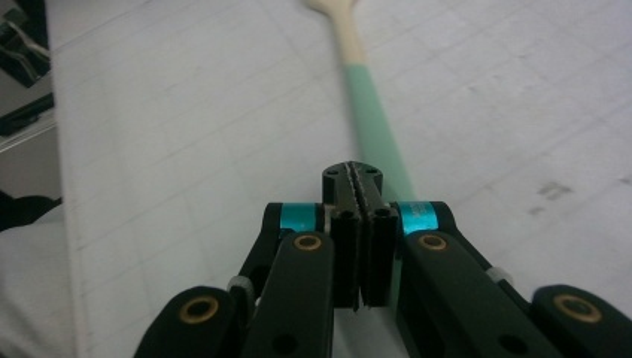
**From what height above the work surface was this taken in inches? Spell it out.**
four inches

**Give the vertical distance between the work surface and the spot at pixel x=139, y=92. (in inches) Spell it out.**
zero inches

